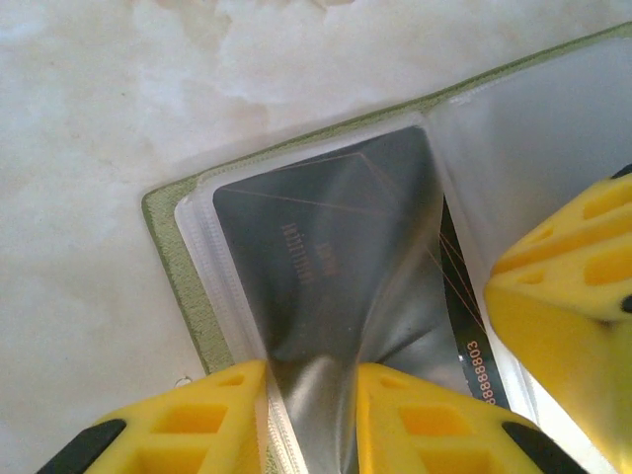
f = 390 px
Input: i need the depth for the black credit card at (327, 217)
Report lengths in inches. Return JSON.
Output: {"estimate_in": 4.1}
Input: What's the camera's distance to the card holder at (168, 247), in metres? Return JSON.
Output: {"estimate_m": 0.100}
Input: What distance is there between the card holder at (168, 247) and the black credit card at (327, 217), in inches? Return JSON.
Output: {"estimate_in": 1.7}
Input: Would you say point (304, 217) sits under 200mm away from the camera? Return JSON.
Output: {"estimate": true}
